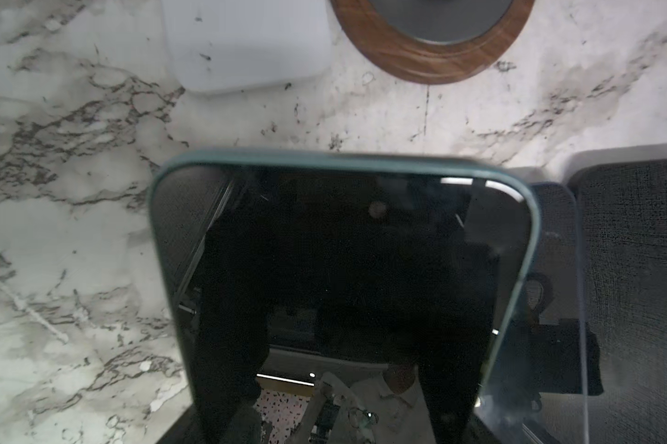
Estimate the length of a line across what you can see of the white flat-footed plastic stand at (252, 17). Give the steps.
Physical size ~ 6.8 cm
Opposite edges: (164, 27), (325, 10)
Size in pixels = sqrt((325 - 164)**2 + (27 - 10)**2) = 162 px
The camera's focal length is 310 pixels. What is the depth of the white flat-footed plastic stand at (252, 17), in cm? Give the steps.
Distance = focal length * physical size / size in pixels = 310 * 6.8 / 162 = 13.0 cm
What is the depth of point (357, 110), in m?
0.139
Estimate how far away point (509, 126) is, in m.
0.143
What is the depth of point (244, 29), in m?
0.130
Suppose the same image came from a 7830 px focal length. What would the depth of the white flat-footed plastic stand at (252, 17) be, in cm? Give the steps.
Distance = focal length * physical size / size in pixels = 7830 * 6.8 / 162 = 328.7 cm
